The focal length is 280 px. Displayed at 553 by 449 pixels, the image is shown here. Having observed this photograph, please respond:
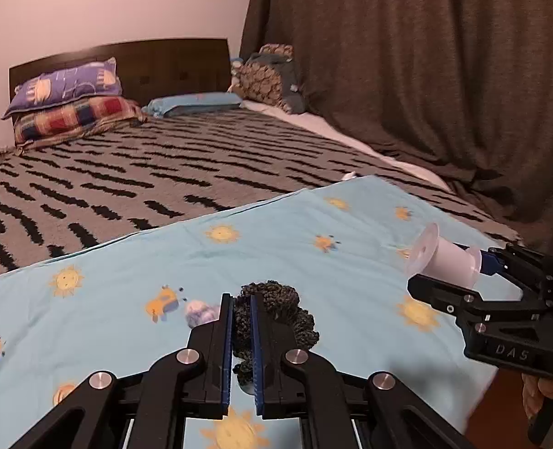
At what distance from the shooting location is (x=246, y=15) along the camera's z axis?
165.0 centimetres

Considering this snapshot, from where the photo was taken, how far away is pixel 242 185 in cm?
67.7

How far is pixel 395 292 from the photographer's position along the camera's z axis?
15.36 inches

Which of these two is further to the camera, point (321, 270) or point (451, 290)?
point (321, 270)

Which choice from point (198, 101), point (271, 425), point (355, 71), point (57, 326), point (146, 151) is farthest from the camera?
point (198, 101)

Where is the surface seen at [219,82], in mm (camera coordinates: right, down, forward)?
(-368, -984, 1742)

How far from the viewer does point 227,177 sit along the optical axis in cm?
71.4

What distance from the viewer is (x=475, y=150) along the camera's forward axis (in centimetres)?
90.3

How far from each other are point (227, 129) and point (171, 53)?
0.862m

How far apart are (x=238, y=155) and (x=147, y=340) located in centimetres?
69.9

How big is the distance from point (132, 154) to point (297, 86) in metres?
1.114

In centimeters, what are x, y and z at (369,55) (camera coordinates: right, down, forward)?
(44.6, -77.0, 107.8)

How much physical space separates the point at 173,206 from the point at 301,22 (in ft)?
4.628

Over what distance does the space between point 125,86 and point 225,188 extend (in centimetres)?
128.7

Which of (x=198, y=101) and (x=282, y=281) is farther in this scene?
(x=198, y=101)

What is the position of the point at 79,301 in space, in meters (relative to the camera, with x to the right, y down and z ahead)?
(-0.283, 0.112, 0.325)

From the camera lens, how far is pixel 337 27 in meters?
1.142

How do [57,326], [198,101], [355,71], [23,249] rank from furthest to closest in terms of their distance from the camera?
[198,101]
[355,71]
[23,249]
[57,326]

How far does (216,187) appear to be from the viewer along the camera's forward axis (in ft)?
2.160

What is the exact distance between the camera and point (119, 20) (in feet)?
3.905

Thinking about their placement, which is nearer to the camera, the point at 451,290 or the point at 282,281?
the point at 451,290

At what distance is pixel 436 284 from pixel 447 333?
24.2cm

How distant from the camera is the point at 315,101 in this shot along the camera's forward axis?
147.2 cm
